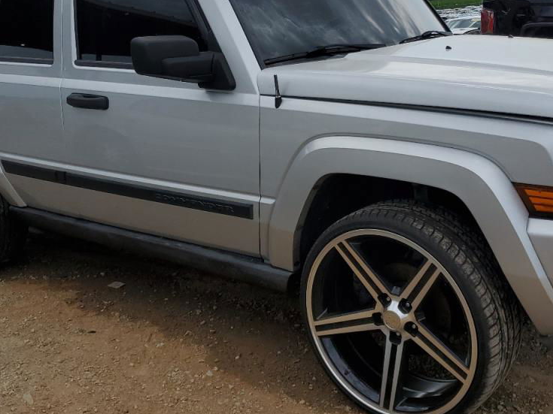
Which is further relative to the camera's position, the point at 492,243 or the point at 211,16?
the point at 211,16

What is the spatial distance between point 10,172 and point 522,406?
2993mm

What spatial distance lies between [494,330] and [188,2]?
1892 millimetres

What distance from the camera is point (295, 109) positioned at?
2.97 m

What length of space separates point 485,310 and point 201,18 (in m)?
1.71

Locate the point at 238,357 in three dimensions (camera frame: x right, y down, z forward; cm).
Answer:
(-17, 69, 357)

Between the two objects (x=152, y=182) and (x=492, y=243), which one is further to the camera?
(x=152, y=182)

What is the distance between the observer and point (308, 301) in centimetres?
307

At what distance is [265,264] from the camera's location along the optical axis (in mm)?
3295

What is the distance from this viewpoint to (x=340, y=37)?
3.42 m

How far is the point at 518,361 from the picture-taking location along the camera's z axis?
3307mm

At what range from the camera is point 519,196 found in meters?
2.47

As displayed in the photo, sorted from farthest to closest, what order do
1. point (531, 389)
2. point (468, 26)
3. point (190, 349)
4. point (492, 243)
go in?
point (468, 26), point (190, 349), point (531, 389), point (492, 243)

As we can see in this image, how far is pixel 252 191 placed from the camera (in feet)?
10.4

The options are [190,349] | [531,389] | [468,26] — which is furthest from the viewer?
[468,26]

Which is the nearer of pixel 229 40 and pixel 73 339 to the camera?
pixel 229 40

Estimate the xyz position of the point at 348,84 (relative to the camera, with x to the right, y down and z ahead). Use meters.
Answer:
(0.27, -0.47, 2.84)

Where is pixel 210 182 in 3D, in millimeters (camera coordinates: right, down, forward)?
(-287, -110, 3320)

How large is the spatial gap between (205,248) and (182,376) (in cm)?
57

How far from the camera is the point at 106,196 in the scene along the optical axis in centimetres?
382

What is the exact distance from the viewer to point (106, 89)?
12.0ft

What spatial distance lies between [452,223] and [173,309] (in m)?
1.93

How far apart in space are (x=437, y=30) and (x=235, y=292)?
5.96ft
